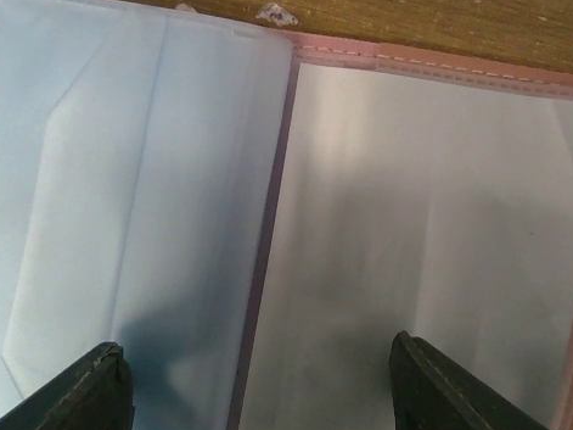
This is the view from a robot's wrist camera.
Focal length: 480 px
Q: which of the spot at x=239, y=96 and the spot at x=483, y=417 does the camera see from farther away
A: The spot at x=239, y=96.
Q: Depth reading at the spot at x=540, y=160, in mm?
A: 99 millimeters.
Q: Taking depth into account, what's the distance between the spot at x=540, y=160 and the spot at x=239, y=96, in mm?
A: 62 millimeters.
